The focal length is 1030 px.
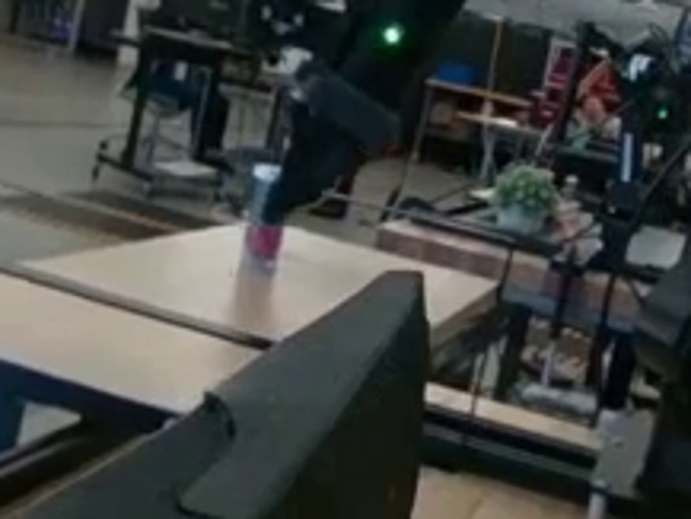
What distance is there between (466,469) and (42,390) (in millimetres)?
432

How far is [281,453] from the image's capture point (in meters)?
0.070

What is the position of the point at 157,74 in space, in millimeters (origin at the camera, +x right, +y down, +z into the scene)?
(-896, -915, 5252)

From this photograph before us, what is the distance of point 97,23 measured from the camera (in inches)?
206.61

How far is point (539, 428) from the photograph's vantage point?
2.875 ft

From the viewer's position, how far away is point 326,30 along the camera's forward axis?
0.639 meters

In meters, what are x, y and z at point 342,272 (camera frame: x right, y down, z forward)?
(0.001, 0.007, 0.667)

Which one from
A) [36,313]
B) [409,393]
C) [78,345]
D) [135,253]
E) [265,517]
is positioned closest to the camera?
[265,517]

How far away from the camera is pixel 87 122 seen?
212.37 inches

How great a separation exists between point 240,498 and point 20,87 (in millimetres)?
5639

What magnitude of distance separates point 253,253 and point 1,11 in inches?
198.40

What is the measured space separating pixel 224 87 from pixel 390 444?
17.205 feet

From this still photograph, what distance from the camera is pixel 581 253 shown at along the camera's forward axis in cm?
176.7

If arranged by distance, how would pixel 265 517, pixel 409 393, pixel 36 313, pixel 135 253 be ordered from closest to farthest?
1. pixel 265 517
2. pixel 409 393
3. pixel 36 313
4. pixel 135 253

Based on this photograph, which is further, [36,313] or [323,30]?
[323,30]

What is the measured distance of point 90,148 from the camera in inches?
213.76

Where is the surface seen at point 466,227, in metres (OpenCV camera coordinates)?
(0.224, -0.059, 1.887)

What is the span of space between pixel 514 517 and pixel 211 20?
471.3cm

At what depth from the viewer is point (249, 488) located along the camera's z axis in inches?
2.59

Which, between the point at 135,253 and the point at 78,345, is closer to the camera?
the point at 78,345

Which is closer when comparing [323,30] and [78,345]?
[78,345]

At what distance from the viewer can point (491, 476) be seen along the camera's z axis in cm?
77.4

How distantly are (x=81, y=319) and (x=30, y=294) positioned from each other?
38mm
